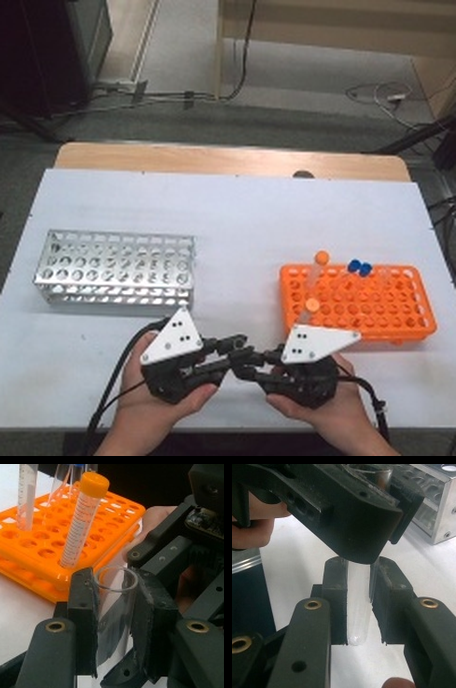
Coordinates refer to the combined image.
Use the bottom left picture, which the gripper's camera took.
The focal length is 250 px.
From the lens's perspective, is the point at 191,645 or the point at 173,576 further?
the point at 173,576

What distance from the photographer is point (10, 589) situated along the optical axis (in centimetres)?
24.7

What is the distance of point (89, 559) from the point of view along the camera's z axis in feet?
0.80

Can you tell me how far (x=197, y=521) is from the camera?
0.499ft

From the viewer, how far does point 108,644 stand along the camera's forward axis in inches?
3.81

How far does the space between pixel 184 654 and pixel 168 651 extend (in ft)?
0.06

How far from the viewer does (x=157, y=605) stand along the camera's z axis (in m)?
0.08

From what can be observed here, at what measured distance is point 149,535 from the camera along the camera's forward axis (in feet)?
0.53

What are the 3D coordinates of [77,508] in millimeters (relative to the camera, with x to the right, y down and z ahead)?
(-27, -52, 191)

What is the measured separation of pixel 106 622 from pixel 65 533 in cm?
19.5

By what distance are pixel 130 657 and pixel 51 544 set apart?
7.02 inches

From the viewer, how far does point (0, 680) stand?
0.199 ft

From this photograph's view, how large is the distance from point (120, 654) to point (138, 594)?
0.03 meters

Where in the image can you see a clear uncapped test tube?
(110,620)

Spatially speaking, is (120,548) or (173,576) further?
(120,548)

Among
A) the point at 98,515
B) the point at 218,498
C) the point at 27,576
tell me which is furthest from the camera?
the point at 98,515

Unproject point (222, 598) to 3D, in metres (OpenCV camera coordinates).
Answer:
(0.052, 0.011, 0.124)

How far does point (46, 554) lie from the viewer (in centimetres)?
23.9
